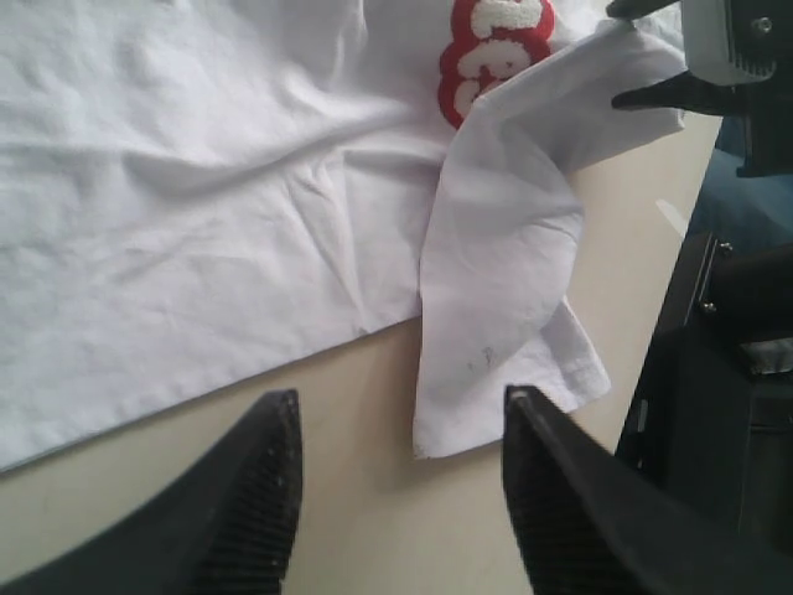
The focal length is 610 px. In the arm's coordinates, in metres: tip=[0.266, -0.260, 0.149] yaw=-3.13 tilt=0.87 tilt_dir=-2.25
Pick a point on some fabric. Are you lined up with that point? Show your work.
Fabric: pixel (221, 166)
Going straight down, the gripper lands at: (150, 435)
Gap right in the picture ≈ 0.019 m
Gap up in the picture ≈ 0.124 m
Picture right, in the arm's axes = (cos(yaw), sin(yaw)) = (cos(-3.13), sin(-3.13)) = (-1.000, -0.012)
Picture up, in the arm's axes = (-sin(yaw), cos(yaw)) = (0.012, -1.000)
Move = gap right × picture right + gap up × picture up = 0.019 × (-1.000, -0.012) + 0.124 × (0.012, -1.000) = (-0.018, -0.124) m
Goal = tip + move = (0.266, -0.260) + (-0.018, -0.124) = (0.248, -0.384) m
Distance to move = √((-0.018)² + (-0.124)²) = 0.125 m
Lined up (within 0.02 m)? 0.125 ≥ 0.02, so no
